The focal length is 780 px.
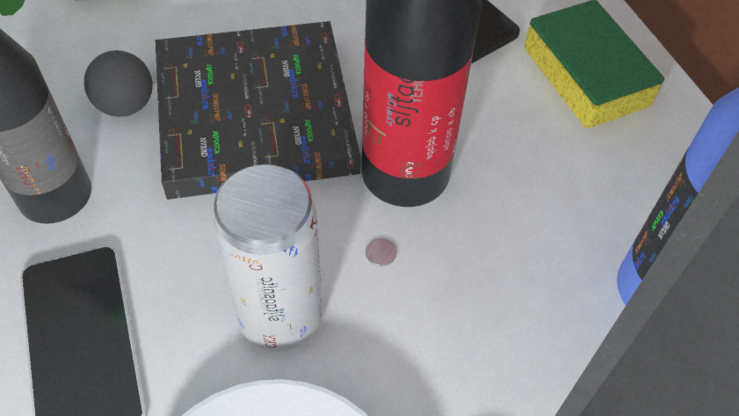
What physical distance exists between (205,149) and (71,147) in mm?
103

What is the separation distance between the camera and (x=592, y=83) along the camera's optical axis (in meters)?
0.681

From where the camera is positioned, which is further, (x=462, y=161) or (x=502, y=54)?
(x=502, y=54)

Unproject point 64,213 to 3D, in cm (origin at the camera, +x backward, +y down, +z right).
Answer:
(-62.6, 0.4, -24.3)

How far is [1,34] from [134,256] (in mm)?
193

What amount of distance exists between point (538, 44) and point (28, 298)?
0.486 meters

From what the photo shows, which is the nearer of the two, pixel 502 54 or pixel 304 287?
pixel 304 287

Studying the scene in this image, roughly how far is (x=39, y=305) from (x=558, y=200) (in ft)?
1.368

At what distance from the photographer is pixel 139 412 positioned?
0.537 m

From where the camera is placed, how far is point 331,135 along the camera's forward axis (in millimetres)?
657

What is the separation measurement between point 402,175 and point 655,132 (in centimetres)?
25.0

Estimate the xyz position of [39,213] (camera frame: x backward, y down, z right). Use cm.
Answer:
(-61.8, 0.4, -25.9)

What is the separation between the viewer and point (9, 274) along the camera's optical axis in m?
0.604

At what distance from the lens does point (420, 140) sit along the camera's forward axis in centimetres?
57.6

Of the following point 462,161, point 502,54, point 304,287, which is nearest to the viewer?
point 304,287

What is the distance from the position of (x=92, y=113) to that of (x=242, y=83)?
13.7 centimetres

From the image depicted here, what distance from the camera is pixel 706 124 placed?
18.19 inches

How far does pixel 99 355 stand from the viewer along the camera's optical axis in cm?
56.0

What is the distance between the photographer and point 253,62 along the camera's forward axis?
702 mm

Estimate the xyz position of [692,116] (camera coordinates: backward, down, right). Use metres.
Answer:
(-0.712, -0.083, 0.294)

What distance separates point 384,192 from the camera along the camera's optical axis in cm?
64.0

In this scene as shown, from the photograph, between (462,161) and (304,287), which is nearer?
(304,287)

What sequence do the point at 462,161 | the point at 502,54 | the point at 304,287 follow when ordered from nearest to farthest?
the point at 304,287, the point at 462,161, the point at 502,54
